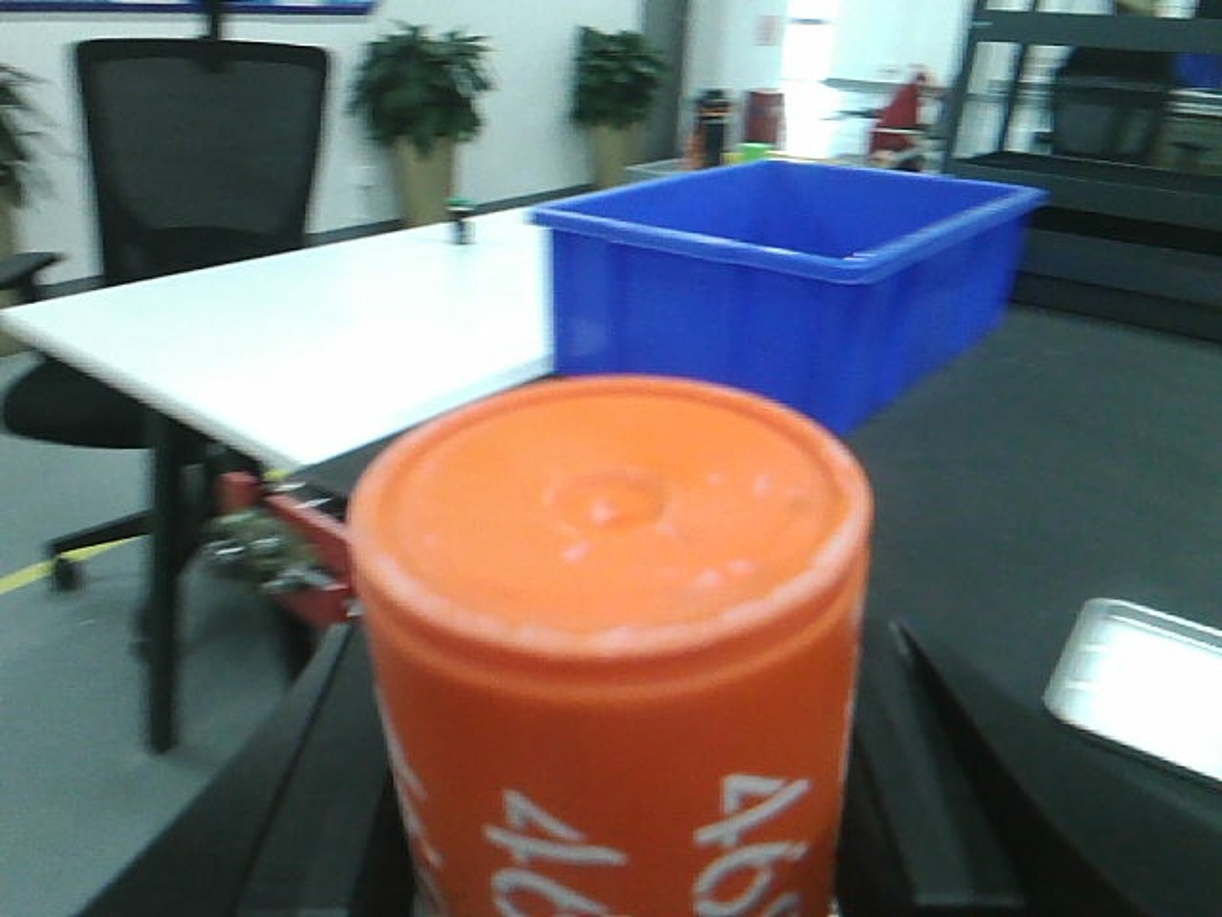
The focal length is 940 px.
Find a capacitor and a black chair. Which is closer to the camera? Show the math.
Capacitor: at (611, 633), depth ≈ 6.6 cm
Black chair: at (182, 172), depth ≈ 185.6 cm
Compare the depths: 6.6 < 185.6
Closer: capacitor
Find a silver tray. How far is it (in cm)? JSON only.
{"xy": [1146, 690], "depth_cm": 55.2}
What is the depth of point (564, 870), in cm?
7.3
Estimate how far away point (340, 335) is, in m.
1.22
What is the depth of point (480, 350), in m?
1.17
